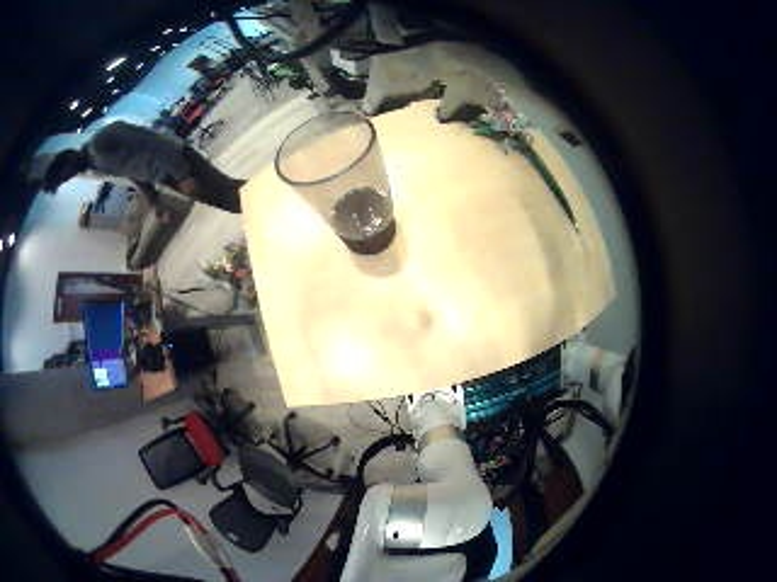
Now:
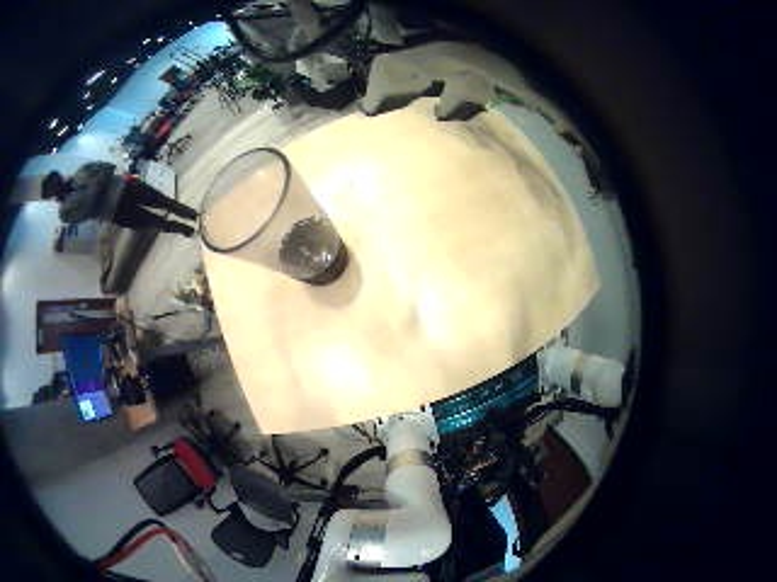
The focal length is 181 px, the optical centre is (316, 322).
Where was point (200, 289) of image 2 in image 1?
[229, 267]
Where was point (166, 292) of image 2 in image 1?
[194, 268]
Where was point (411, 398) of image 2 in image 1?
[445, 376]
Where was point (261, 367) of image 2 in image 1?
[295, 334]
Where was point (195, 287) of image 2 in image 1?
[225, 263]
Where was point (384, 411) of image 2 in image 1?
[417, 387]
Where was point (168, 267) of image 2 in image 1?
[197, 247]
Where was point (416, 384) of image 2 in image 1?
[450, 363]
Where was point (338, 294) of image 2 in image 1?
[383, 265]
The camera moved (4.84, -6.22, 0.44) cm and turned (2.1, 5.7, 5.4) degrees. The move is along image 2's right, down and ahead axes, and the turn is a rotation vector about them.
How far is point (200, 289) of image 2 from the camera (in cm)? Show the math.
In image 1: (229, 267)
Lens distortion: too large to triangulate
Depth ≈ 112.2 cm
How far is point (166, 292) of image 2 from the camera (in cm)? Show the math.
In image 1: (194, 268)
Lens distortion: too large to triangulate
Depth ≈ 171.7 cm
